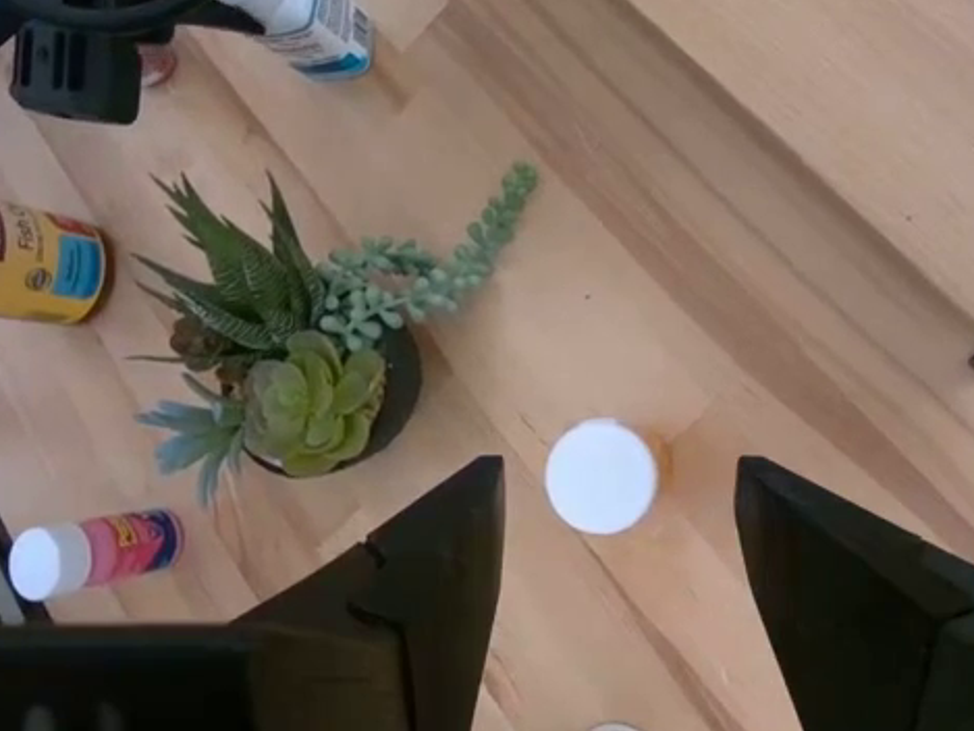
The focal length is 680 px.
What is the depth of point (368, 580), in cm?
6.6
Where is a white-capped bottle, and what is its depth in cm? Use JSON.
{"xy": [312, 17], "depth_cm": 35.1}
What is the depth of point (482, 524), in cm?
8.6
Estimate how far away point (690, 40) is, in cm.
29.2
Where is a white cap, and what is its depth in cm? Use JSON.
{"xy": [603, 464], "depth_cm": 26.9}
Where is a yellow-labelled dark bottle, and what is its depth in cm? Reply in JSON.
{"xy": [3, 258], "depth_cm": 38.8}
